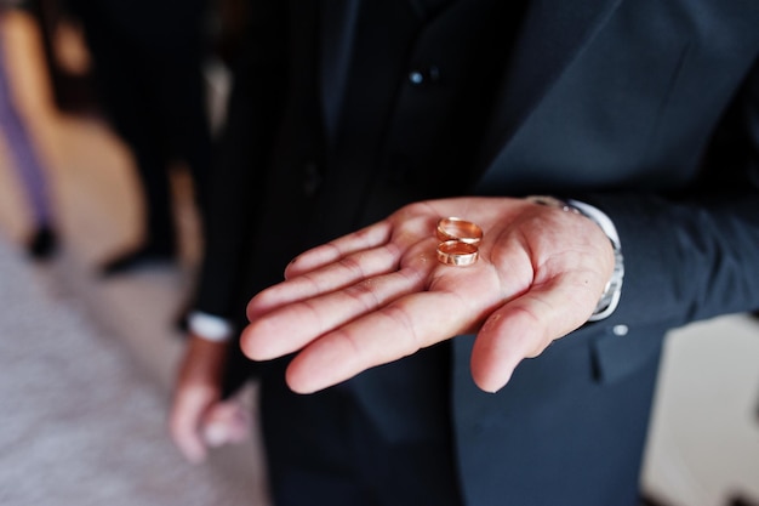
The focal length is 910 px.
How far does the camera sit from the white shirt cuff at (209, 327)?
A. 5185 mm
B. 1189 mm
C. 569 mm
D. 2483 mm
B
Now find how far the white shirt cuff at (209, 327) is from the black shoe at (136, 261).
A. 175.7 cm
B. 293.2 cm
A
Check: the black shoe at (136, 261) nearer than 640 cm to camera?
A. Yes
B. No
A
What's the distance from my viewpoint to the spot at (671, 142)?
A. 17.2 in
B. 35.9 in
B
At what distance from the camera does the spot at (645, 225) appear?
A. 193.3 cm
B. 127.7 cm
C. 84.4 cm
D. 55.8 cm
C
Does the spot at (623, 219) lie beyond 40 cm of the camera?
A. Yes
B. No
A
